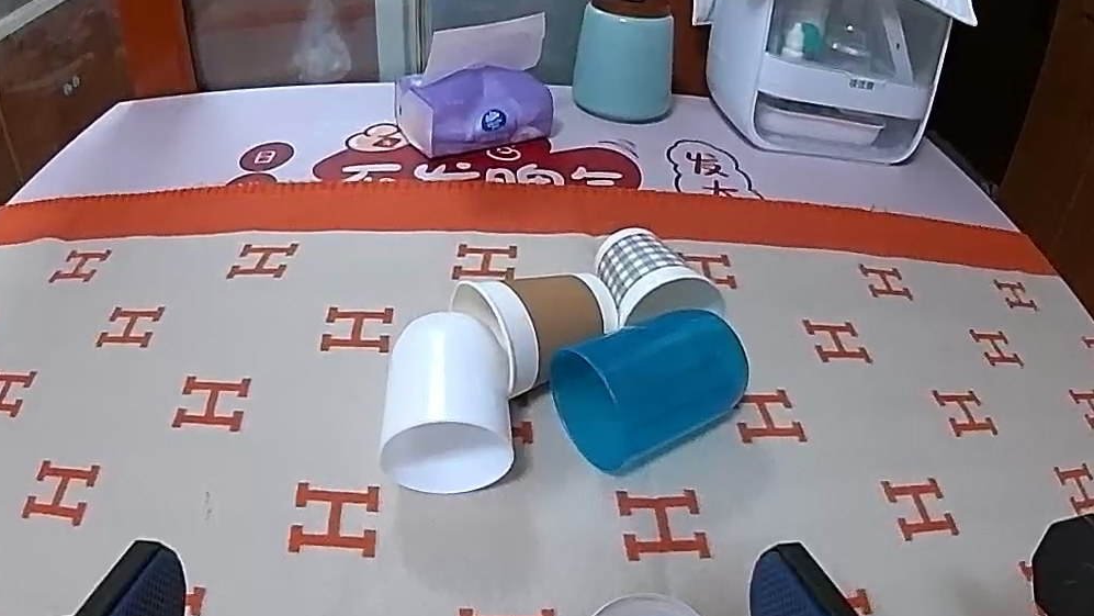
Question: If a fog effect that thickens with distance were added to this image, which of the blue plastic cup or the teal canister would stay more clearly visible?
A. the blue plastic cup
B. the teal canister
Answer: A

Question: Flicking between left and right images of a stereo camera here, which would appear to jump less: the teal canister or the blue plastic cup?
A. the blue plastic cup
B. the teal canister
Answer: B

